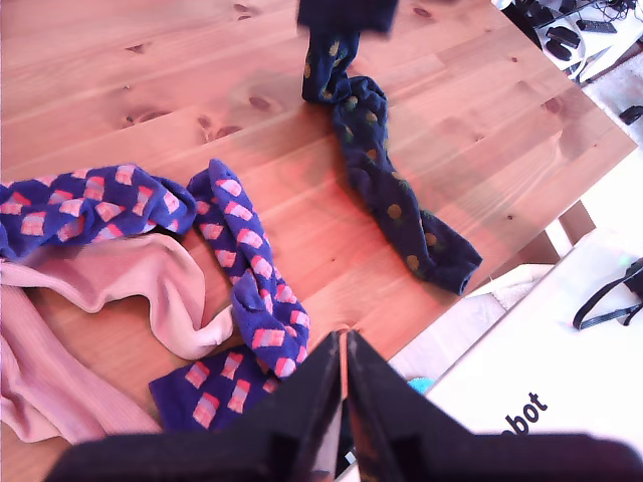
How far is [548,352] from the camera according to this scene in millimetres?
433

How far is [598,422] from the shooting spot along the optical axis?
0.41 m

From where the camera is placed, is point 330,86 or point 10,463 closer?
point 10,463

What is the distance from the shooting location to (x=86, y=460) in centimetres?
5.5

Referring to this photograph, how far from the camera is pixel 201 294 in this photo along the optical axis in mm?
365

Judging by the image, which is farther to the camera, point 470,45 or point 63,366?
point 470,45

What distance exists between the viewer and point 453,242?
1.524 ft

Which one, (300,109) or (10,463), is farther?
(300,109)

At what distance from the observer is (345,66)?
47.8cm

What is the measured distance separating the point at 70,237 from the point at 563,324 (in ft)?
1.47

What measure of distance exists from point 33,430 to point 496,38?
738 millimetres

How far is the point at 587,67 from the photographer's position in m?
1.62

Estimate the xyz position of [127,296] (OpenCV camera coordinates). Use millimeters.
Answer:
(-151, 38, 343)

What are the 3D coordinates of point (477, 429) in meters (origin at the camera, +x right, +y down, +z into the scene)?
(0.123, 0.151, 0.377)

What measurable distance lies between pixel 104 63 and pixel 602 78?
2385 millimetres

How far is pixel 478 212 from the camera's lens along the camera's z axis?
516 mm

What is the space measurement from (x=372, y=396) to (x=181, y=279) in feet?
0.99
